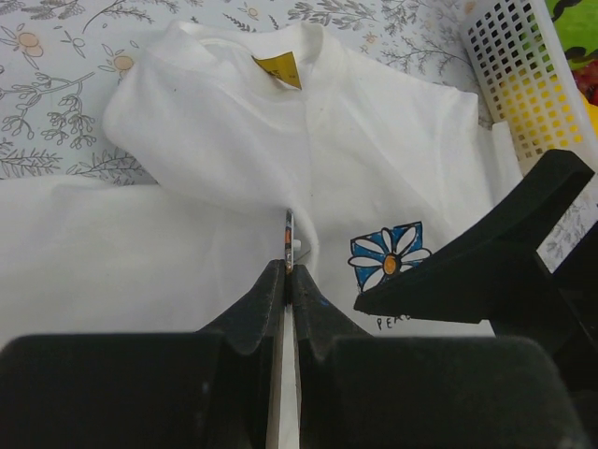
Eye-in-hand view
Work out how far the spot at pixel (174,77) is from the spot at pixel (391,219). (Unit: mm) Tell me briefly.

~216mm

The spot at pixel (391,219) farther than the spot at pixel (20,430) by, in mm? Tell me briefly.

Close to 306mm.

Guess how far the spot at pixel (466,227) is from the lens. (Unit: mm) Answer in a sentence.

Its depth is about 380mm.

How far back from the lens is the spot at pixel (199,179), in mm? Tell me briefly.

202mm, roughly.

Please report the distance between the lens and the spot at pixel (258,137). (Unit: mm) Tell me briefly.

190mm or so.

